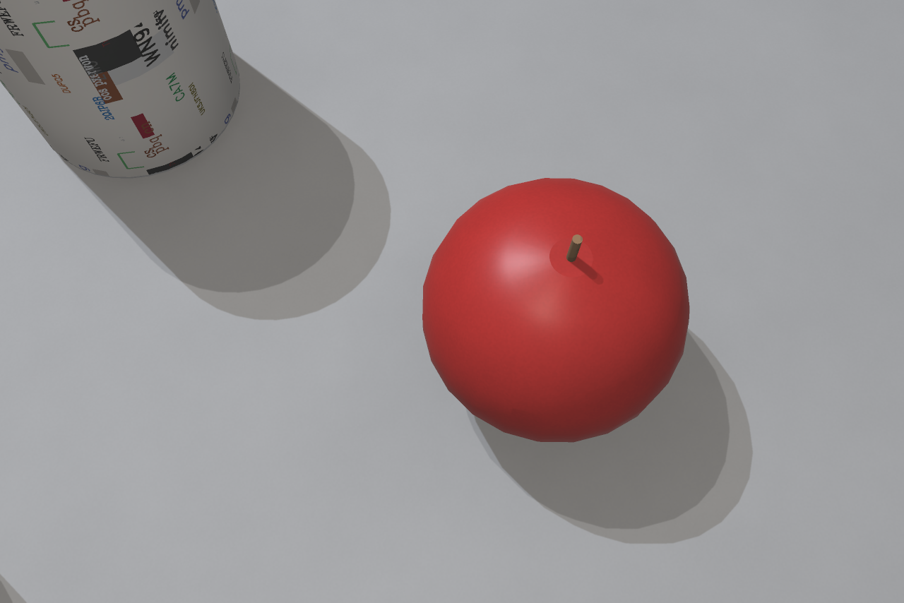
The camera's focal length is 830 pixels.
Calculate the distance from the point at [106, 308] to the point at [561, 329].
a: 160 mm b: 83 mm c: 43 mm
a: 160 mm
Need depth of the point at [106, 308] from the camera.
a: 597 mm b: 128 mm c: 277 mm
c: 277 mm
Need depth of the point at [736, 438] from the camera.
a: 263 mm b: 389 mm
a: 263 mm
Find the distance between the point at [548, 169] and the camera.
a: 300 mm b: 455 mm
a: 300 mm
If you measured straight from the point at [38, 137] to the point at [548, 169] with a ruler, what would you get?
a: 187 mm b: 772 mm c: 380 mm
a: 187 mm
Out of the point at [38, 137] and the point at [525, 293], which is closer in?
a: the point at [525, 293] b: the point at [38, 137]
a: the point at [525, 293]
Looking at this photo, what's the depth of the point at [117, 145]?
a: 273 mm b: 160 mm c: 793 mm d: 465 mm
a: 273 mm
